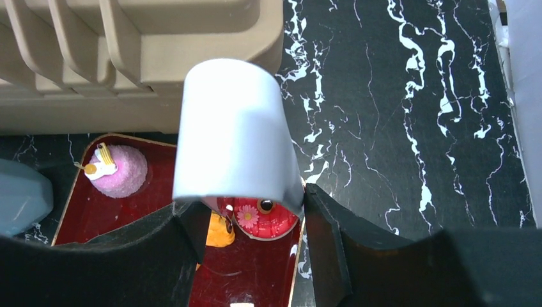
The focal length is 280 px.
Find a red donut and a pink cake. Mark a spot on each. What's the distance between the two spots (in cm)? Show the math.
Red donut: pixel (266, 220), depth ≈ 26.1 cm
Pink cake: pixel (119, 185), depth ≈ 27.5 cm
Difference across the image ≈ 15.1 cm
Depth difference = 27.5 - 26.1 = 1.4 cm
Straight-line distance = sqrt(difference across the image^2 + depth difference^2) = sqrt(15.1^2 + 1.4^2) = 15.2 cm
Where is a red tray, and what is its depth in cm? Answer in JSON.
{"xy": [245, 274], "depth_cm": 27.8}
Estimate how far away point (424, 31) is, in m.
0.34
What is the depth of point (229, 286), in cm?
27.6
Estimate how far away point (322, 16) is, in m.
0.34
